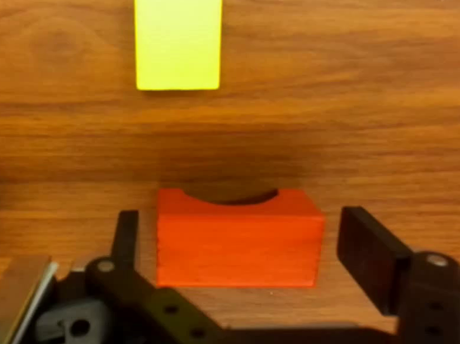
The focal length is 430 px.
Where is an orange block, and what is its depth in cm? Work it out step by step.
Position in the image: (229, 246)
Edges: (157, 237), (321, 237)
Apparent size = 321 - 157 = 164 px
True size ≈ 6.0 cm
Depth = focal length × true size / apparent size = 430 × 6.0 / 164 = 15.7 cm
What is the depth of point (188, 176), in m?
0.189
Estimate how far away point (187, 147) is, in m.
0.185
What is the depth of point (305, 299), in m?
0.211
